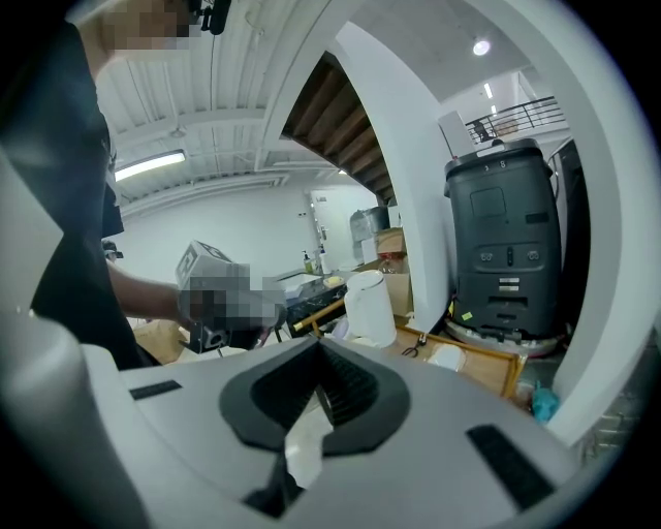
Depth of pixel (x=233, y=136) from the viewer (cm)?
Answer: 170
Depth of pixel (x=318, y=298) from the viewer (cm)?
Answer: 68
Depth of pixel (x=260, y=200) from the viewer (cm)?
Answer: 306
